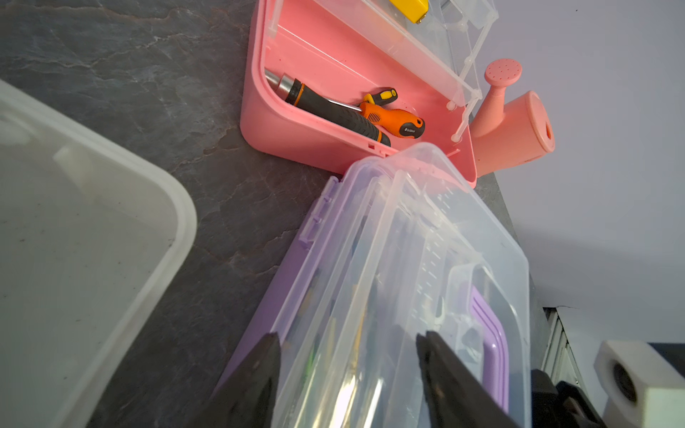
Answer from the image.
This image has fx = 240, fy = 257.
Prompt: How far is the white toolbox @ (93, 241) away from pixel (492, 88)?
Options: 389.8 centimeters | 187.8 centimeters | 43.6 centimeters | 90.5 centimeters
Response: 43.6 centimeters

Prompt: How distant is pixel (397, 108) from pixel (248, 372)?
Options: 29.9 centimeters | 19.9 centimeters
Response: 29.9 centimeters

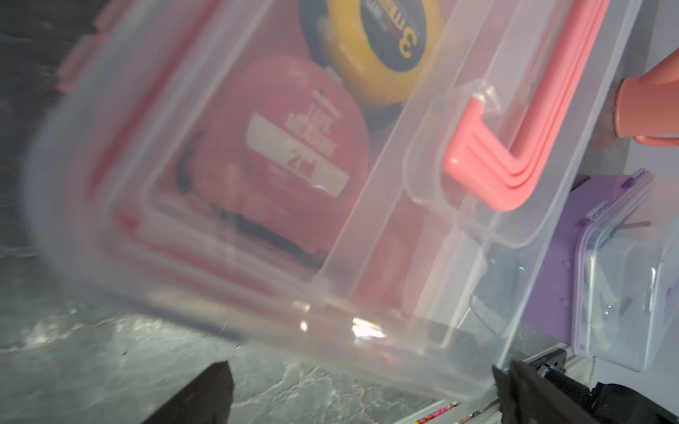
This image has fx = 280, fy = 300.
Prompt: How far is pixel (360, 401) away from pixel (47, 247)?
Options: 43.6 centimeters | 22.6 centimeters
Response: 22.6 centimeters

Prompt: How distant is pixel (483, 149) from pixel (641, 358)?
Options: 119.1 centimeters | 19.8 centimeters | 65.5 centimeters | 36.0 centimeters
Response: 36.0 centimeters

